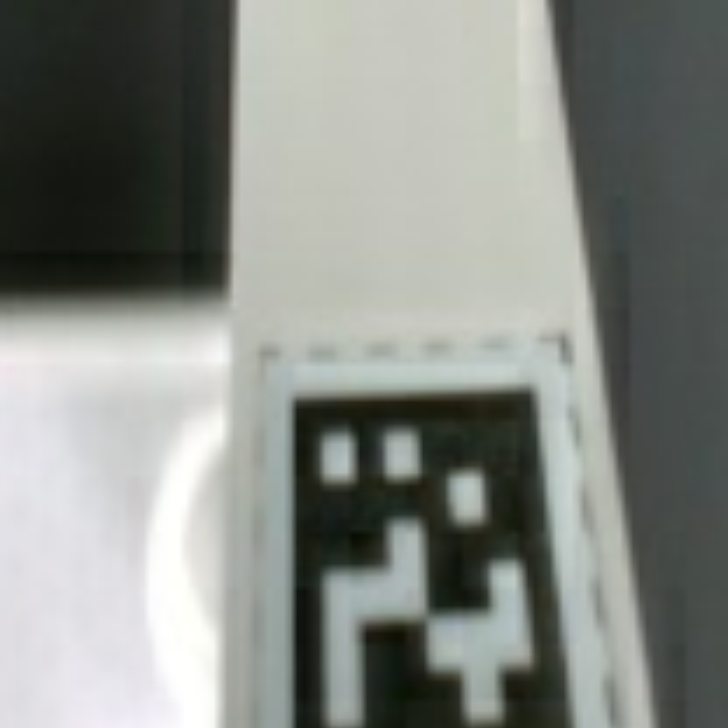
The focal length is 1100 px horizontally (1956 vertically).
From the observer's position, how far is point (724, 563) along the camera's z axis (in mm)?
227

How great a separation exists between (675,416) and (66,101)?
12.4 centimetres

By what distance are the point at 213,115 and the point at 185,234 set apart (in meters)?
0.014

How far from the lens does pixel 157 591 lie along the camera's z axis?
21.0 cm

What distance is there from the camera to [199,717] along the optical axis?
213mm

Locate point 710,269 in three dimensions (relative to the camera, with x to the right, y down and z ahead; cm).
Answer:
(7.0, -1.1, 22.4)

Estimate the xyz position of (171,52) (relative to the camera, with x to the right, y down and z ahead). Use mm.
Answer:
(-36, -33, 207)

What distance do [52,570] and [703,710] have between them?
13.1 cm

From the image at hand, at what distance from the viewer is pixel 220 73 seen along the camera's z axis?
0.209m

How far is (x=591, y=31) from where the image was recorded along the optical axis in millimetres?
218

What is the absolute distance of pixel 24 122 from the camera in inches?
8.05

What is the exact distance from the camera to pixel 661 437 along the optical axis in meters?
0.224

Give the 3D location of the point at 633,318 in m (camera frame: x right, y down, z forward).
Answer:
(0.054, -0.005, 0.222)

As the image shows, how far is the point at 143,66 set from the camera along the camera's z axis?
8.15 inches

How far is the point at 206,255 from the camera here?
0.210 metres

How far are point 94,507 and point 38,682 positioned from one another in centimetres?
2.1

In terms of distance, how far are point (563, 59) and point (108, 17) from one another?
8.8 centimetres
